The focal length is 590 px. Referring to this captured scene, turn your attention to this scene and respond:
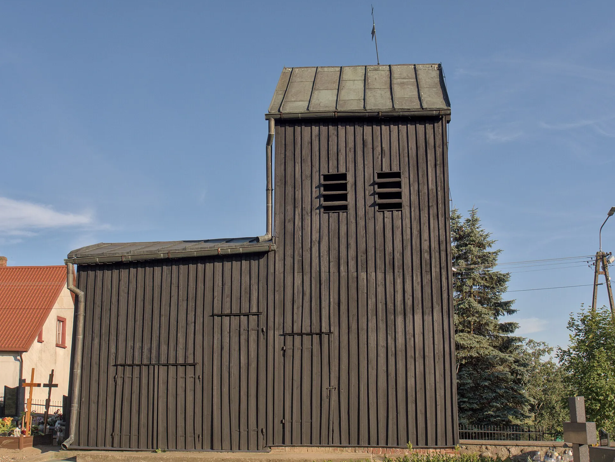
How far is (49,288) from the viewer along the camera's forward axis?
2721cm

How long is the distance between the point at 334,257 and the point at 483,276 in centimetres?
1220

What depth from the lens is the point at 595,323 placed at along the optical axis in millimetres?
17015

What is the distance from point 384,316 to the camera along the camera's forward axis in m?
12.9

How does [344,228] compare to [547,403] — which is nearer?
[344,228]

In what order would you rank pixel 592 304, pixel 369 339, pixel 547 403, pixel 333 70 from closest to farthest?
pixel 369 339 < pixel 333 70 < pixel 592 304 < pixel 547 403

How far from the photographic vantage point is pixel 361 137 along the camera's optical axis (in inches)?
550

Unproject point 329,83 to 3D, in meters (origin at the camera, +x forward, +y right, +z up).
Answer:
(15.79, 0.59, 3.97)

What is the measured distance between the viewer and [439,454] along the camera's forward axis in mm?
11166

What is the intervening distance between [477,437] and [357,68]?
10.3m

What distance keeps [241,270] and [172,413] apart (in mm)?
3491

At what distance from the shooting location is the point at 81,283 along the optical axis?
14.1m

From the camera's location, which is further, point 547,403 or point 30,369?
point 547,403

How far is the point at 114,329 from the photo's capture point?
13.7 metres

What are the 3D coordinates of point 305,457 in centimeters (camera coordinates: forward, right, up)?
(1189, -4, -458)

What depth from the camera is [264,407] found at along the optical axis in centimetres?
1276

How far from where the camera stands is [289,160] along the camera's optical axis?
14.0 metres

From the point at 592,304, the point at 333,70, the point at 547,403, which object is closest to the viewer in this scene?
the point at 333,70

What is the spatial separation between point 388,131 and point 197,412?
7754mm

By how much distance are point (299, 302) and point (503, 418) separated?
1180 cm

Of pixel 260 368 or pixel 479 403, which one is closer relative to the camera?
pixel 260 368

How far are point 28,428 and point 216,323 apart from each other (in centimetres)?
655

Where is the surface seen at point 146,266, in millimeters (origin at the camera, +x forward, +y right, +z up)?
(13887, -3802, -838)
